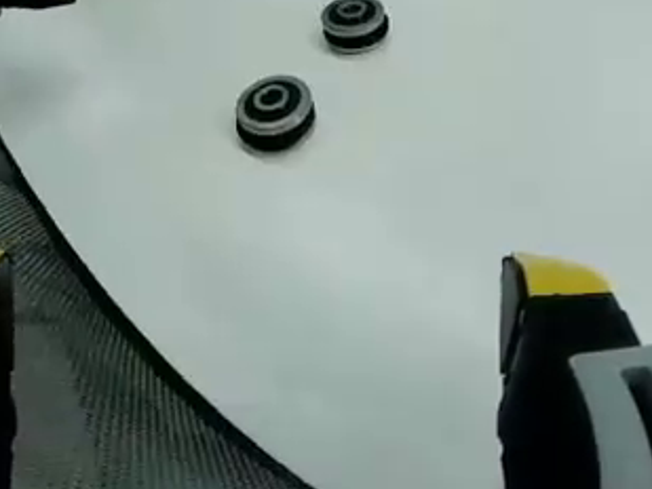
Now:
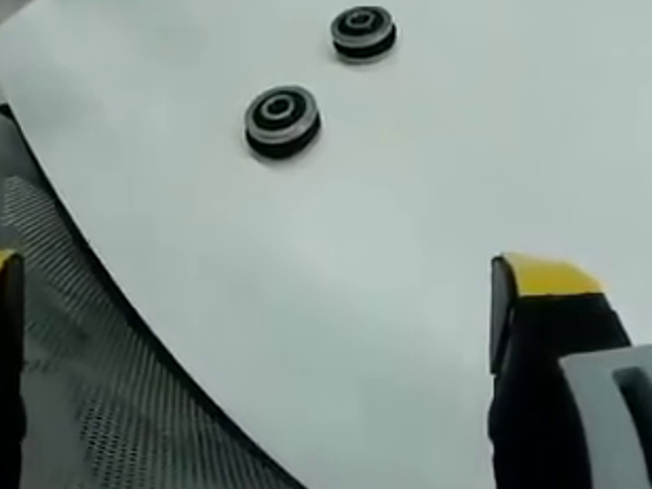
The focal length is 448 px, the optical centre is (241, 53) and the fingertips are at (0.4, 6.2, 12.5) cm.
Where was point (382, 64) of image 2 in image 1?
[375, 54]
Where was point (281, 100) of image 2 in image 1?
[274, 90]
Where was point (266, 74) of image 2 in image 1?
[257, 63]
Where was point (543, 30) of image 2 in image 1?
[535, 20]
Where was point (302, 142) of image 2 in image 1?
[296, 134]
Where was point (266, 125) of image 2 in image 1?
[259, 116]
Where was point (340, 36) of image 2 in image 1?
[331, 26]
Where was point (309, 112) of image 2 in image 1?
[303, 103]
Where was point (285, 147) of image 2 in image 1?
[278, 139]
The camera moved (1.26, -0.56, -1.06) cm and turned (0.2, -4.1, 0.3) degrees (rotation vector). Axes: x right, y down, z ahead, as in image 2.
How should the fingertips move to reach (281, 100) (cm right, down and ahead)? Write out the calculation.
Same point in image 1: (274, 90)
Lens distortion: small
Without the rotation = (274, 90) rotated by (-0.2, 4.1, -0.3) degrees = (307, 92)
Disparity in x = 307 − 281 = 26 px
Pixels from centre = 307 − 241 = 66 px
Depth = (focal length × move right − pixels from centre × move ahead) / disparity = (448 × 1.26 − 66 × (-1.06)) / 26 = (564.48 − (-69.96)) / 26 = 634.44 / 26 = 24.4 cm
Right of the camera = (x − centre x) × depth / focal length = (281 − 241) × 24.4 / 448 = 2.2 cm
Down from the camera = (y − centre y) × depth / focal length = (100 − 53) × 24.4 / 448 = 2.6 cm
From the fingertips = (right, down, depth) − fingertips = (2.2, 2.6, 24.4) − (0.4, 6.2, 12.5) = (1.8, -3.6, 11.9) cm
Would closing now pinch that exact spot? no
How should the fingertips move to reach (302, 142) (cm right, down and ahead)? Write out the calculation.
Same point in image 1: (296, 134)
Lens distortion: small
Without the rotation = (296, 134) rotated by (-0.2, 4.1, -0.3) degrees = (329, 136)
Disparity in x = 329 − 302 = 27 px
Pixels from centre = 329 − 241 = 88 px
Depth = (focal length × move right − pixels from centre × move ahead) / disparity = (448 × 1.26 − 88 × (-1.06)) / 27 = (564.48 − (-93.28)) / 27 = 657.76 / 27 = 24.4 cm
Right of the camera = (x − centre x) × depth / focal length = (302 − 241) × 24.4 / 448 = 3.3 cm
Down from the camera = (y − centre y) × depth / focal length = (142 − 53) × 24.4 / 448 = 4.8 cm
From the fingertips = (right, down, depth) − fingertips = (3.3, 4.8, 24.4) − (0.4, 6.2, 12.5) = (2.9, -1.4, 11.9) cm
Would closing now pinch that exact spot? no
